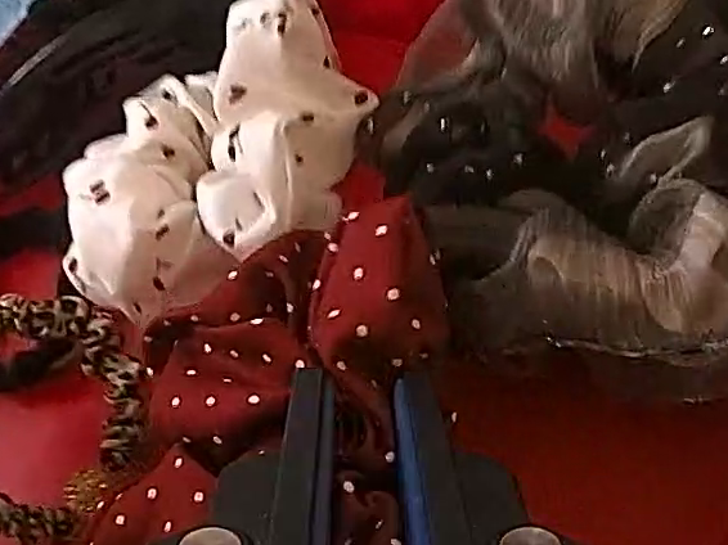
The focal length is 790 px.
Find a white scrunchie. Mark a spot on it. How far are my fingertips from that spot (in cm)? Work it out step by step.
Where the fingertips would meet: pixel (357, 409), depth ≈ 12.9 cm
White scrunchie: pixel (219, 165), depth ≈ 16.4 cm
Ahead = object depth − fingertip depth = 16.4 − 12.9 = 3.5 cm
Right of the fingertips ≈ -2.9 cm
Down from the fingertips ≈ -4.2 cm
Distance = √(ahead² + right² + down²) = √(3.5² + (-2.9)² + (-4.2)²) = 6.2 cm
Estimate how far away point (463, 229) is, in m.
0.14
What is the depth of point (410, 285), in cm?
12.5
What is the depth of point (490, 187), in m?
0.14
